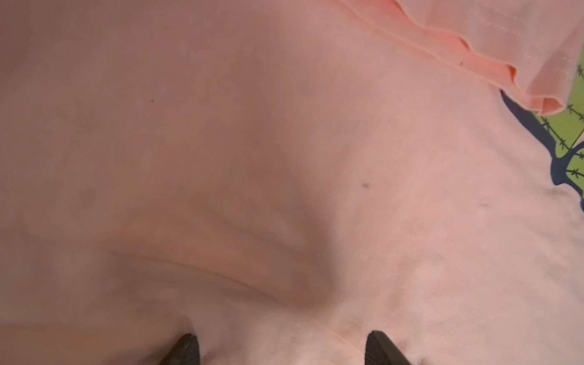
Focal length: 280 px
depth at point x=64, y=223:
7 centimetres.
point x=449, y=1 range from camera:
12 centimetres.
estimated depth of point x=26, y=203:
7 centimetres.
